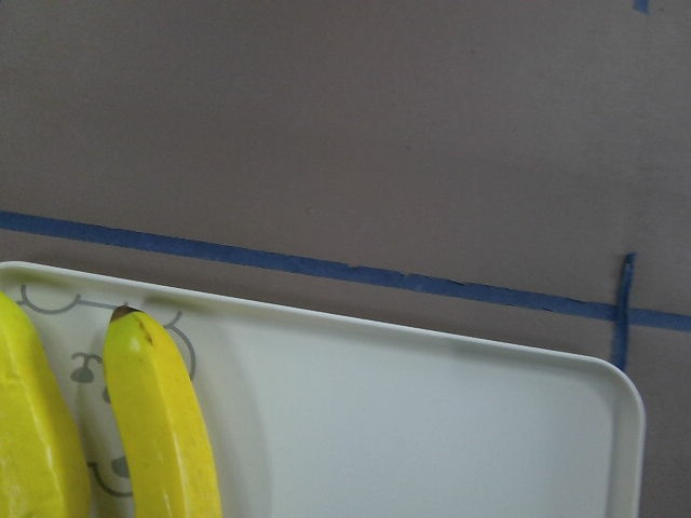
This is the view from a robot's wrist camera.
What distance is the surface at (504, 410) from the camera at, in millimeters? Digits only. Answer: 283
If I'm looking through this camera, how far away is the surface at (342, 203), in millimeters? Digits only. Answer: 294
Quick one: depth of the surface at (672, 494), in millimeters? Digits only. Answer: 293
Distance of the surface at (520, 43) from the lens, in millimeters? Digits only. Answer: 312
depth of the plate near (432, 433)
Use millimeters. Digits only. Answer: 281
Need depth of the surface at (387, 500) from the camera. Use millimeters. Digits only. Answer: 275
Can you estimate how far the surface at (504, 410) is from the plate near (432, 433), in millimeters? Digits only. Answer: 43
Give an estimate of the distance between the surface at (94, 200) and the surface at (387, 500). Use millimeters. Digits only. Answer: 237
